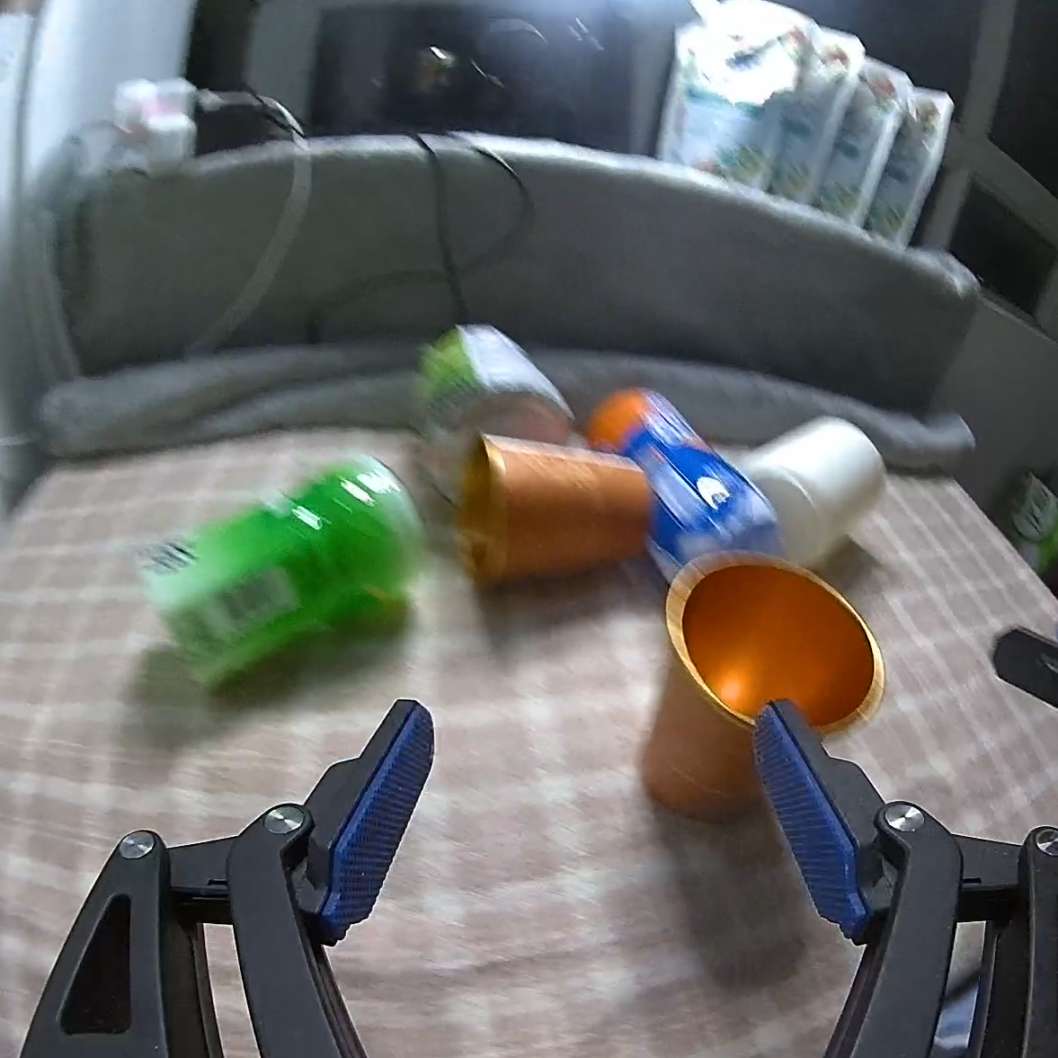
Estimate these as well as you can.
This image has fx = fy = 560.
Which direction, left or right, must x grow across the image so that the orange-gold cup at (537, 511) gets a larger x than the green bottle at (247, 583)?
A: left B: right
B
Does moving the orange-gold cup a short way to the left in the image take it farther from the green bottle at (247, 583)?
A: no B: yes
A
